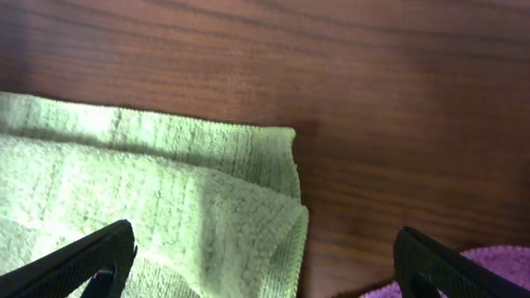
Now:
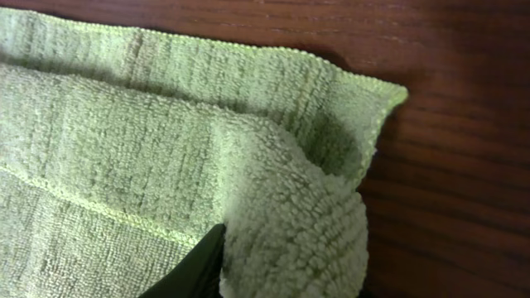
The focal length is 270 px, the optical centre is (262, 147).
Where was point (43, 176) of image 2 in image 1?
[41, 219]
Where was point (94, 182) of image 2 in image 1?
[86, 218]
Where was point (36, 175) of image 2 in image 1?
[36, 218]
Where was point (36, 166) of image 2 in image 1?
[36, 212]
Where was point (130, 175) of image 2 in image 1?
[111, 211]
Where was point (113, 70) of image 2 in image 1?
[99, 138]
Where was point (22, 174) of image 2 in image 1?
[23, 219]
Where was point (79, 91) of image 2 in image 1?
[75, 154]
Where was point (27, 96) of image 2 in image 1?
[34, 159]
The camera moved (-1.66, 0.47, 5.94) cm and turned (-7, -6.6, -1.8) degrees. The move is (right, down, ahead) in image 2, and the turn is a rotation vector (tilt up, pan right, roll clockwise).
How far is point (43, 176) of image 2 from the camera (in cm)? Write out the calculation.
In image 1: (41, 219)
Lens distortion: small
Without the rotation = (41, 219) rotated by (7, 6.6, 1.8) degrees = (91, 175)
Parallax in x = 91 - 43 = 48 px
Pixels from centre = 91 - 262 = -171 px
Depth = (focal length · move right - pixels from centre · move ahead) / parallax = (270 · (-1.66) - (-171) · 5.94) / 48 = (-448.2 - (-1015.74)) / 48 = 567.54 / 48 = 11.8 cm
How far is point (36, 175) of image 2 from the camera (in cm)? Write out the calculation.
In image 1: (36, 218)
Lens distortion: small
Without the rotation = (36, 218) rotated by (7, 6.6, 1.8) degrees = (87, 173)
Parallax in x = 87 - 36 = 51 px
Pixels from centre = 87 - 262 = -175 px
Depth = (focal length · move right - pixels from centre · move ahead) / parallax = (270 · (-1.66) - (-175) · 5.94) / 51 = (-448.2 - (-1039.5)) / 51 = 591.3 / 51 = 11.6 cm
